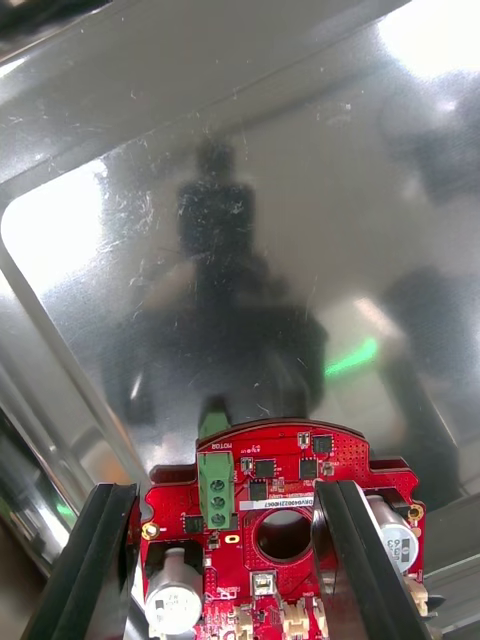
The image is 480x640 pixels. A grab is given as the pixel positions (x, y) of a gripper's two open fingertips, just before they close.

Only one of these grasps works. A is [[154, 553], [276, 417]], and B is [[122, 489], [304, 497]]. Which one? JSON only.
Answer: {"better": "B", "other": "blocked"}

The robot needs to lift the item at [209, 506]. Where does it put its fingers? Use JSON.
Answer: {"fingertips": [[160, 481], [268, 481]]}

